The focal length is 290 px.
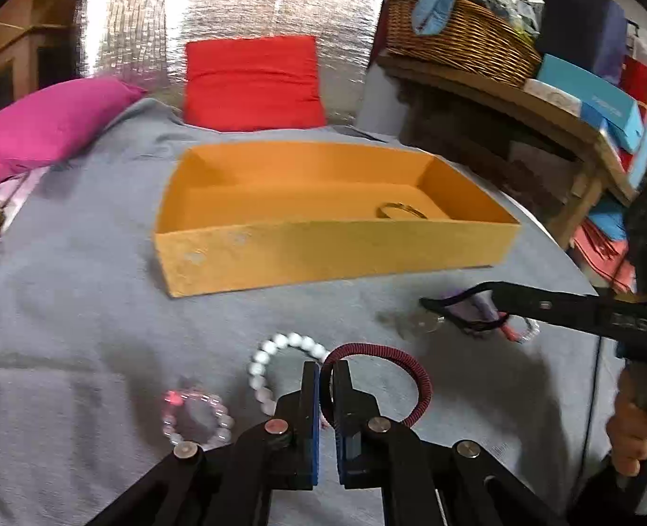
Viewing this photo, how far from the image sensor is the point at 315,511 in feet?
0.371

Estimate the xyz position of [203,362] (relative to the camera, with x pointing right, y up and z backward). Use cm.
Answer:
(-8.2, -6.6, -17.6)

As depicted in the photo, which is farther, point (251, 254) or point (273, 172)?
point (273, 172)

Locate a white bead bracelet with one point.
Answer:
[271,349]

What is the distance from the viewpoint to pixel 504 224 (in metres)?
0.264

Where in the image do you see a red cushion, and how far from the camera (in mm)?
(252,82), 685 mm

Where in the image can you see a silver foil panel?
(227, 14)

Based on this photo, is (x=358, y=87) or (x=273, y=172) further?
(x=358, y=87)

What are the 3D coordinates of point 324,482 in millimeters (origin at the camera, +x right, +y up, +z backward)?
(1, -121, -127)

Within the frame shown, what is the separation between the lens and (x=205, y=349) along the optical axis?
18.5 centimetres

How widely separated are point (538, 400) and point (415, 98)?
3.782ft

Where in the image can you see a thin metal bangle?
(401, 211)

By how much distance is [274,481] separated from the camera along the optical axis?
6.1 centimetres

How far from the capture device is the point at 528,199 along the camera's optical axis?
0.723m

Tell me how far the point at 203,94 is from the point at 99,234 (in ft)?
1.897

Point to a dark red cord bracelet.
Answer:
[411, 368]

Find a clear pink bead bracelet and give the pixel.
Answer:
(198, 416)

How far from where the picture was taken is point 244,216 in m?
0.312

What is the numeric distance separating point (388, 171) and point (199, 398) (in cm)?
38.8

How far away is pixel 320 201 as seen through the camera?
0.357 meters

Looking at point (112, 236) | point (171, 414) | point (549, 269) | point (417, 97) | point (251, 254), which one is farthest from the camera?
point (417, 97)

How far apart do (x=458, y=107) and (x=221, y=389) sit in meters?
1.193

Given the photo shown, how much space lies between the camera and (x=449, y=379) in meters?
0.188
